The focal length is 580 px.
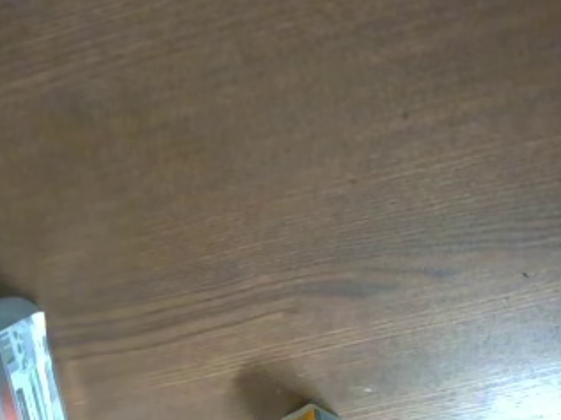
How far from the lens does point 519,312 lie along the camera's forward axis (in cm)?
35.5

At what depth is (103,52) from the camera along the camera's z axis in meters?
0.351

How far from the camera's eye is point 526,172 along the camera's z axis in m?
0.353

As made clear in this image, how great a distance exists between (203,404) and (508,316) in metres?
0.197

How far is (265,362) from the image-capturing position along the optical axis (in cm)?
35.7

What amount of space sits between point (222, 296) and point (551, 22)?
25.3 cm

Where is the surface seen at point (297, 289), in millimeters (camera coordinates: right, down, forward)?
(10, 50, 355)

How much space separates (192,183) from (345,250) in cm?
10.2

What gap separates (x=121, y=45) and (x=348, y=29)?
13.7 cm

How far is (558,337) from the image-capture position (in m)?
0.356

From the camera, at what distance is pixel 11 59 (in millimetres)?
351

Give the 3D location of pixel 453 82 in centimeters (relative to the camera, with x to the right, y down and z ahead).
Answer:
(10.2, -7.5, 35.1)

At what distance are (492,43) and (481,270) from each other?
134 mm

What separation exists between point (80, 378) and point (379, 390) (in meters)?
0.190

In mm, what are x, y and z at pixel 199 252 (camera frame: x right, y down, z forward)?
(-50, 27, 354)

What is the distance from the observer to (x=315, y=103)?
352 millimetres

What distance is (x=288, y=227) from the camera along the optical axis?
1.161 feet

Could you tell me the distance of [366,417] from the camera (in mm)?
358
